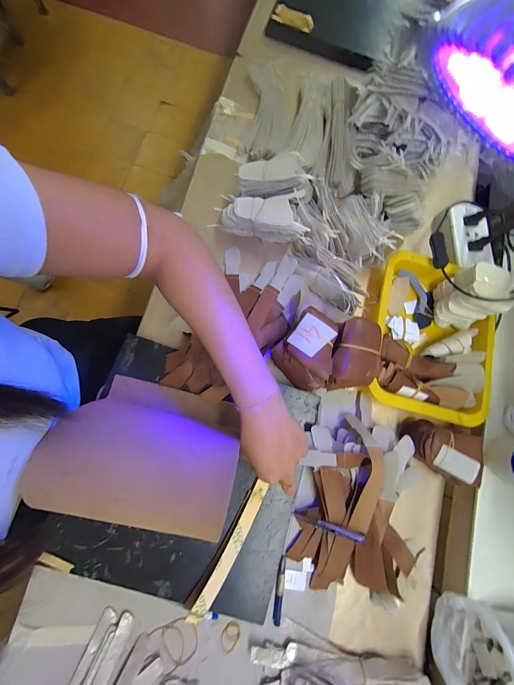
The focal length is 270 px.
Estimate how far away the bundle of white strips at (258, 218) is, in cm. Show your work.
Edge pixels: (218, 225), (300, 222)
True size ≈ 13.6 cm
Size in pixels = √((300 - 218)² + (225 - 222)²) = 82 px
Depth = focal length × true size / size in pixels = 270 × 13.6 / 82 = 44.8 cm
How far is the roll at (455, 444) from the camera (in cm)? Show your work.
Edge pixels: (398, 437), (483, 461)
True size ≈ 13.1 cm
Size in pixels = √((483 - 398)² + (461 - 437)²) = 88 px
Depth = focal length × true size / size in pixels = 270 × 13.1 / 88 = 40.2 cm
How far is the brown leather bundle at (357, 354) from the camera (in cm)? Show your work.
Edge pixels: (363, 317), (349, 388)
True size ≈ 10.5 cm
Size in pixels = √((363 - 349)² + (388 - 317)²) = 72 px
Depth = focal length × true size / size in pixels = 270 × 10.5 / 72 = 39.4 cm
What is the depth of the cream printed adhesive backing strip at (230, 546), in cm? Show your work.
Edge pixels: (265, 483), (192, 623)
True size ≈ 20.3 cm
Size in pixels = √((265 - 192)² + (623 - 483)²) = 158 px
Depth = focal length × true size / size in pixels = 270 × 20.3 / 158 = 34.7 cm
